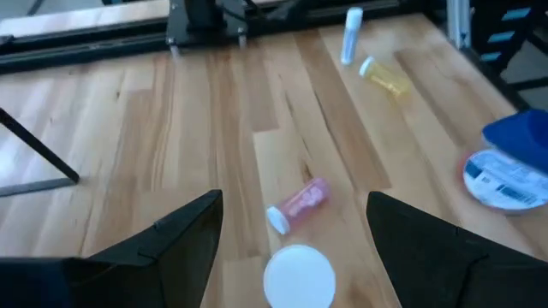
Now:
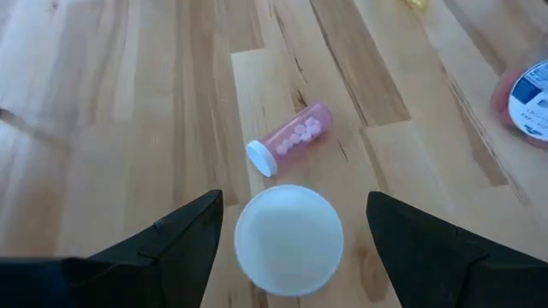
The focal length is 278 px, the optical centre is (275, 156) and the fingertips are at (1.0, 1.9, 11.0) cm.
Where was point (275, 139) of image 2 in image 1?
[288, 204]
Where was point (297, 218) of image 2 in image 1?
[305, 271]
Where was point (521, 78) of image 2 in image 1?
[468, 160]
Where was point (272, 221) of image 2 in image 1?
[289, 272]
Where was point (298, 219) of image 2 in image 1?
[306, 271]
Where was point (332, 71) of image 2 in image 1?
[331, 148]
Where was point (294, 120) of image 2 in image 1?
[303, 190]
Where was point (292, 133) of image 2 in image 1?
[300, 199]
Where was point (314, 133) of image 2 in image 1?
[318, 199]
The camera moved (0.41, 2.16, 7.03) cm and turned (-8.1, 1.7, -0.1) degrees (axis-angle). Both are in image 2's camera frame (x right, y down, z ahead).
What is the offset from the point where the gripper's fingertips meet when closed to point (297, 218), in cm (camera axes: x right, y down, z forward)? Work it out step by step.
Same point in image 1: (305, 271)
Lens distortion: small
With the camera's turn undone = (305, 271) rotated by (8.1, -1.7, 0.1) degrees = (295, 227)
Shift in y = 227 - 218 = 9 px, too small to triangulate
Depth ≈ 11.9 cm
Right of the camera = (x - centre x) × depth / focal length = (297 - 275) × 11.9 / 278 = 0.9 cm
Down from the camera = (y - centre y) × depth / focal length = (218 - 156) × 11.9 / 278 = 2.7 cm
Offset = (right, down, depth) - fingertips = (0.9, 2.7, 11.9) - (1.0, 1.9, 11.0) = (-0.1, 0.8, 0.9) cm
Between the fingers? maybe
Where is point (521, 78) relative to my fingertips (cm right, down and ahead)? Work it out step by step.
Same point in image 1: (468, 160)
Lens distortion: small
With the camera's turn undone = (468, 160) rotated by (8.1, -1.7, 0.1) degrees = (457, 121)
Shift in x = 457 - 521 = -64 px
Pixels from centre = 457 - 275 = 182 px
Depth = (focal length × move right - pixels from centre × move ahead) / shift = (278 × 0.41 - 182 × 7.03) / (-64) = (113.98 - 1279.46) / (-64) = -1165.48 / (-64) = 18.2 cm
Right of the camera ≈ 16.3 cm
Down from the camera ≈ -5.2 cm
Offset = (right, down, depth) - fingertips = (16.3, -5.2, 18.2) - (1.0, 1.9, 11.0) = (15.3, -7.1, 7.2) cm
Between the fingers? no
